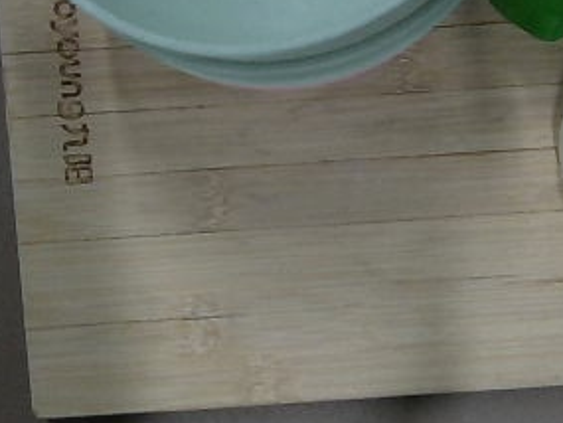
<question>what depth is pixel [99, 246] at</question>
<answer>12.9 inches</answer>
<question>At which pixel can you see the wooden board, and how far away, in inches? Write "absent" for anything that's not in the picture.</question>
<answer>[360, 275], 12.9 inches</answer>
